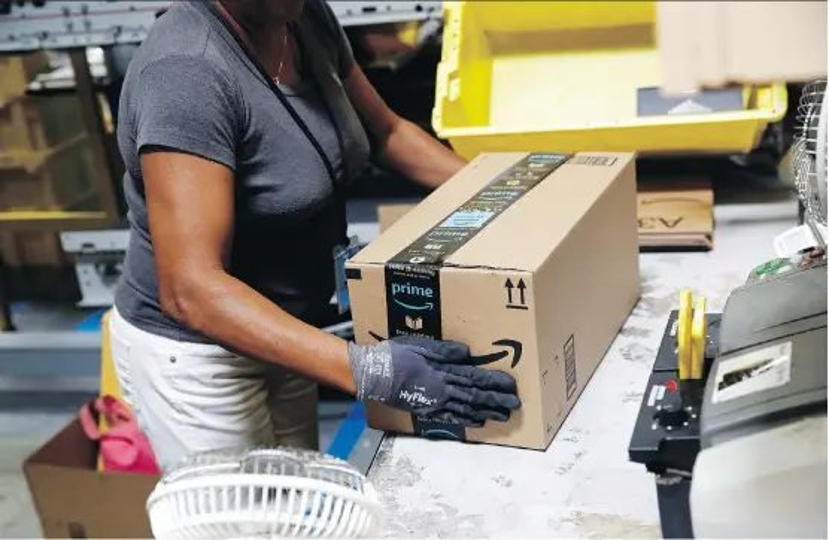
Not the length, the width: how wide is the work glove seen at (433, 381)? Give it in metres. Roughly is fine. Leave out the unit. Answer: 0.1
